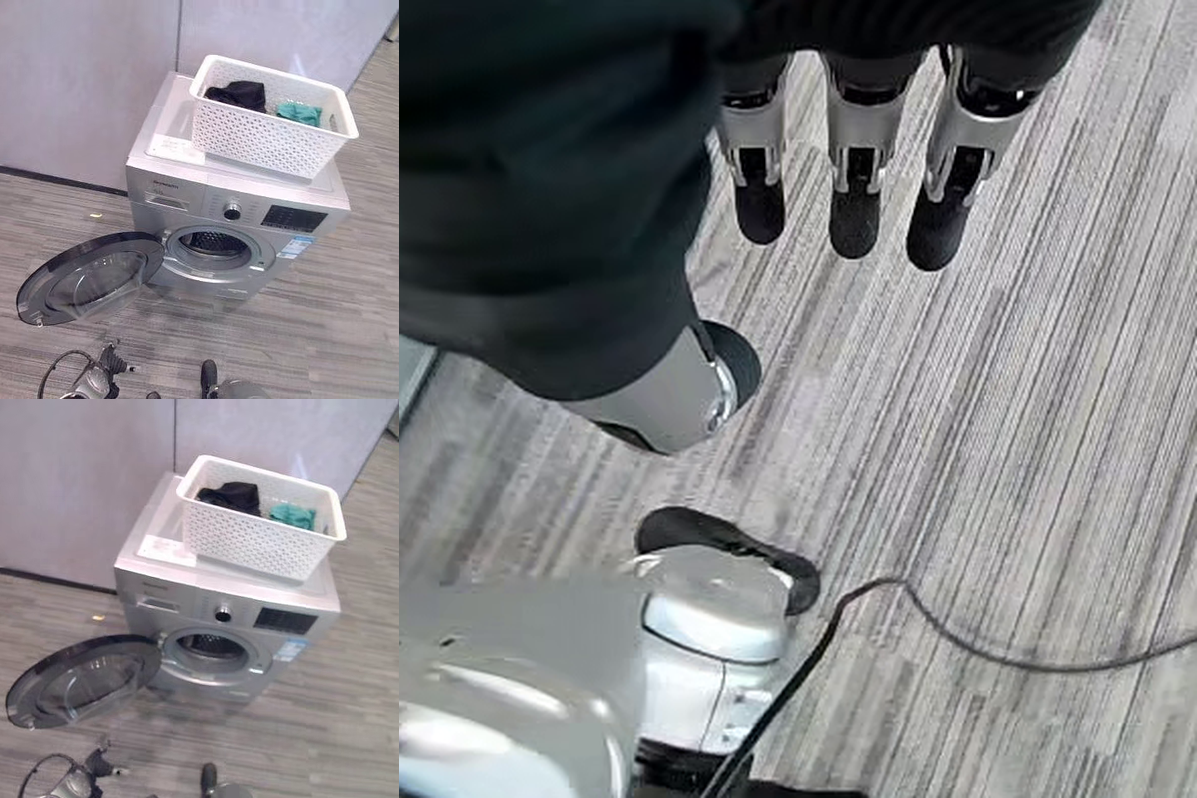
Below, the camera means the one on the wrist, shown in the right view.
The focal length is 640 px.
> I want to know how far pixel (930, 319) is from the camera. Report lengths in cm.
66.0 centimeters.
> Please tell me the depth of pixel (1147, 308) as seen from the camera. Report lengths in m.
0.656 meters.
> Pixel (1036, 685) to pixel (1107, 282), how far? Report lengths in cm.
41.0 centimeters.
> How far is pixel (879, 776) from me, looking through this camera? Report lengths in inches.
23.6 inches.
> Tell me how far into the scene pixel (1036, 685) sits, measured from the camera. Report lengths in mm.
608 millimeters.
